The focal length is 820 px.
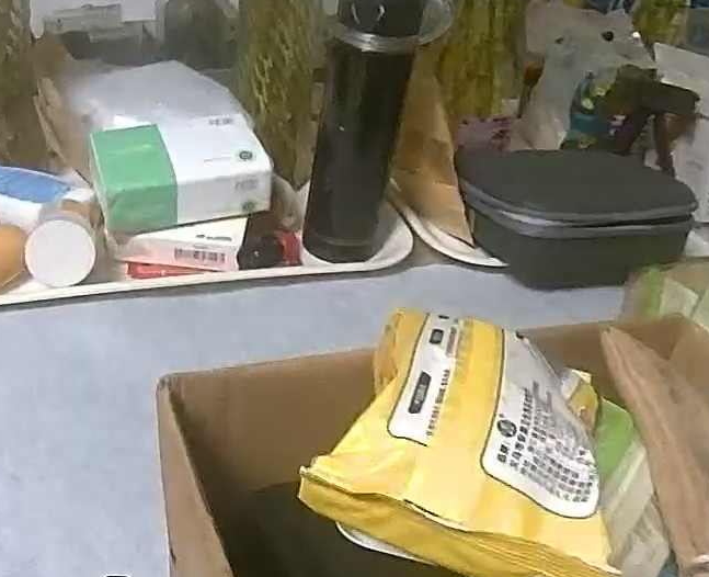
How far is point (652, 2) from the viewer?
2.858 feet

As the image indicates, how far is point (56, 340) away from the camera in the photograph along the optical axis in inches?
21.71

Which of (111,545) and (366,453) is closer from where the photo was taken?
(366,453)

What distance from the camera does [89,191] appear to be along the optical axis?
64.4 cm

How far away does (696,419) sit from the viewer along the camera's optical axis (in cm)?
31.8

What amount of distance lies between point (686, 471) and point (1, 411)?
1.342ft

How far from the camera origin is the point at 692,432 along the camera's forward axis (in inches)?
11.93

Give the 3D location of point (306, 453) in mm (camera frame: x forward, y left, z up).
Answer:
(334, 20, -69)

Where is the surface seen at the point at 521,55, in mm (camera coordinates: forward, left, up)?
(827, -176, 250)

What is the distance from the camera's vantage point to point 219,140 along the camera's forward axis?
2.100 feet

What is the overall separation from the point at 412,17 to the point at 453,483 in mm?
453

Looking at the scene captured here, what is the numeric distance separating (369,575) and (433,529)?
4.3cm

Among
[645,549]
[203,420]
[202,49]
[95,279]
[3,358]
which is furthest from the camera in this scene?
[202,49]

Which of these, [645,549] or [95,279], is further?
[95,279]

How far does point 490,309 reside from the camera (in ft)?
2.175

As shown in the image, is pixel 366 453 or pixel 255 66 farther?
pixel 255 66

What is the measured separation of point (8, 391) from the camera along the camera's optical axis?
0.504 metres

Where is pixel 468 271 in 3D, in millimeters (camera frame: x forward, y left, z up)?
(705, -99, 16)

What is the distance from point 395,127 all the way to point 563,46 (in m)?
0.375

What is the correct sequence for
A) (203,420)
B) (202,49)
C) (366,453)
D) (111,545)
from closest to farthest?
(366,453) → (203,420) → (111,545) → (202,49)

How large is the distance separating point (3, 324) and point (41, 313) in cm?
3.0

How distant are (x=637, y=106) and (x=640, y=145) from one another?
70mm

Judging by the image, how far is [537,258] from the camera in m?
0.663
